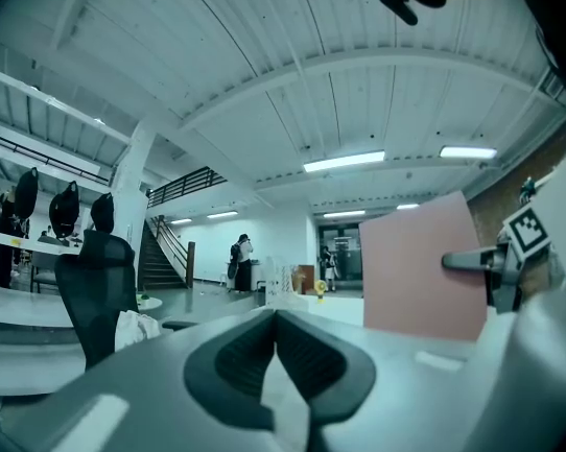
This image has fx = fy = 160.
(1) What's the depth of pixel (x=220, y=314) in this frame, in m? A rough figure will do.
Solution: From where the picture was taken, pixel (x=220, y=314) is about 2.28 m away.
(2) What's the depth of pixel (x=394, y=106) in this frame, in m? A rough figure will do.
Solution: From where the picture was taken, pixel (x=394, y=106) is about 1.53 m away.
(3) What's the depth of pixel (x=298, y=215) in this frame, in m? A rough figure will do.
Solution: From where the picture was taken, pixel (x=298, y=215) is about 4.22 m away.
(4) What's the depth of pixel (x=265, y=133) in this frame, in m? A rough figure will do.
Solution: From where the picture was taken, pixel (x=265, y=133) is about 2.11 m away.
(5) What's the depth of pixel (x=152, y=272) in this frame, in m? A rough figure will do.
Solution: From where the picture was taken, pixel (x=152, y=272) is about 3.30 m away.
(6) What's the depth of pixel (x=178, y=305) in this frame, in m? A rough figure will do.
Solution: From where the picture was taken, pixel (x=178, y=305) is about 2.15 m away.
